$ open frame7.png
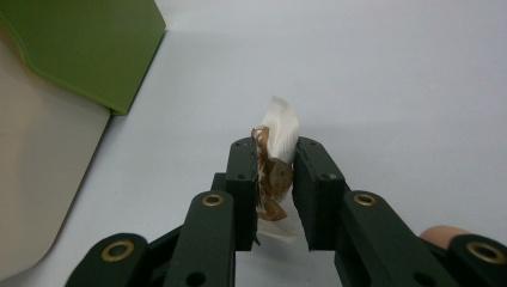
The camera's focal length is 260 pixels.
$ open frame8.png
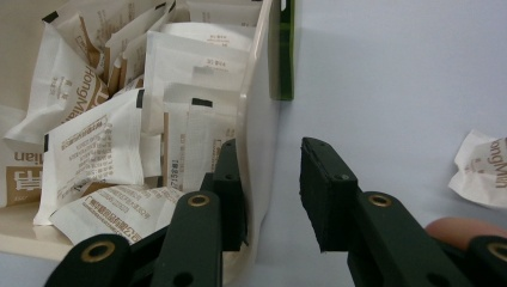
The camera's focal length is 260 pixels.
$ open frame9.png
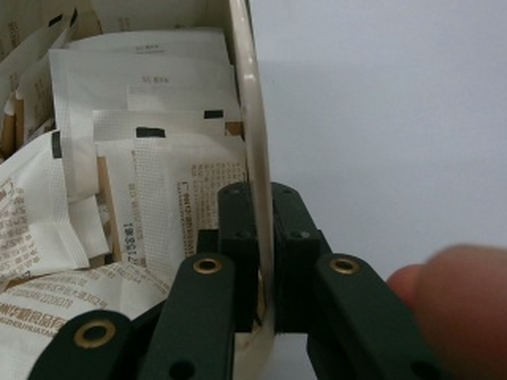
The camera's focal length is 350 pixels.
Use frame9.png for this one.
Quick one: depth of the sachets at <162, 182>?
10.6 cm
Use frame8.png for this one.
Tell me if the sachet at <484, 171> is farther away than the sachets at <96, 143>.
Yep
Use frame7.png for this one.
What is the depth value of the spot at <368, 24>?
20.8 cm
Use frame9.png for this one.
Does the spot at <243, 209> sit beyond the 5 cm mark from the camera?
Yep
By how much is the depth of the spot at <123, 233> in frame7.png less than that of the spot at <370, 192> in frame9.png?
11.0 cm
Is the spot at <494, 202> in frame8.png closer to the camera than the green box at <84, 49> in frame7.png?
Yep
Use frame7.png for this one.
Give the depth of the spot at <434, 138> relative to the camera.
13.8 cm
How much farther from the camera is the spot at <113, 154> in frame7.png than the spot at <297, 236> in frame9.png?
9.9 cm
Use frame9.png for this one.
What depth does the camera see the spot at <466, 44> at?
23.2 cm
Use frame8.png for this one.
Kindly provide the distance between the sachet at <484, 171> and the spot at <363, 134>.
6.9 cm
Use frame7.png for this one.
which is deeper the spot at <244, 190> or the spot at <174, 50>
The spot at <174, 50>
